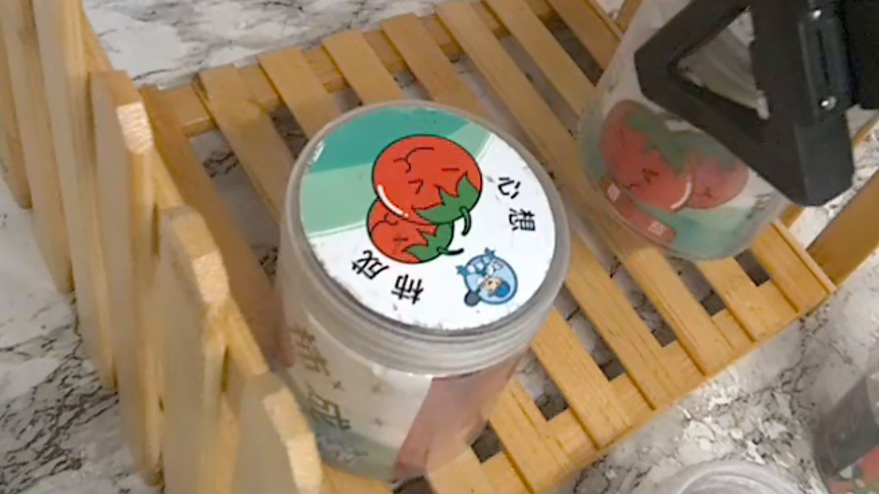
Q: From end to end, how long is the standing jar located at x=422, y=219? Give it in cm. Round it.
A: 11 cm
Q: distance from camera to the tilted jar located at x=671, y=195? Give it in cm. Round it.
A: 31 cm
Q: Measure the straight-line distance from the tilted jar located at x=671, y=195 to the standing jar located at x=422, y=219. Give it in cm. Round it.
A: 10 cm
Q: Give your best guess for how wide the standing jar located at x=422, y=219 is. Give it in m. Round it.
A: 0.08 m
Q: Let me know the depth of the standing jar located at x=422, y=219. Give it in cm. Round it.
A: 26 cm
